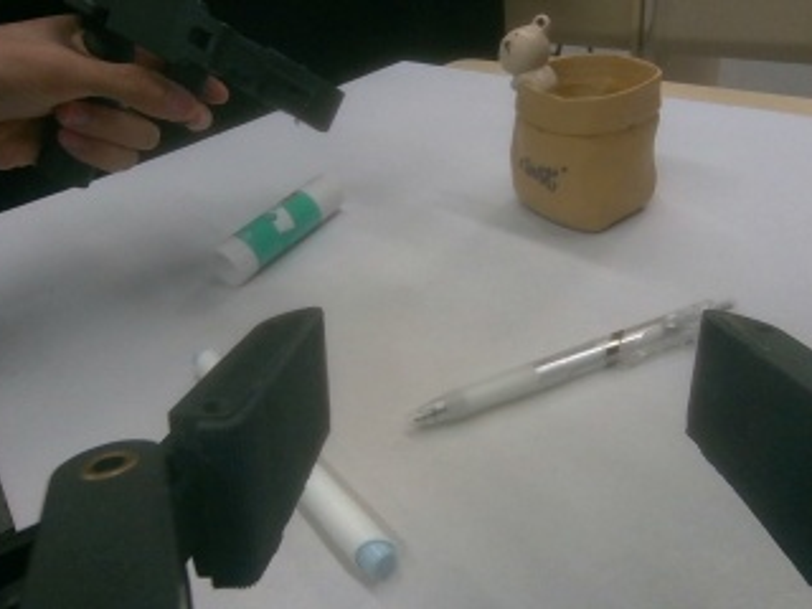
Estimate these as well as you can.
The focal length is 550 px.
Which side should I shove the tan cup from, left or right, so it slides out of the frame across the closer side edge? Left.
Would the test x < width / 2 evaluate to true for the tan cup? No.
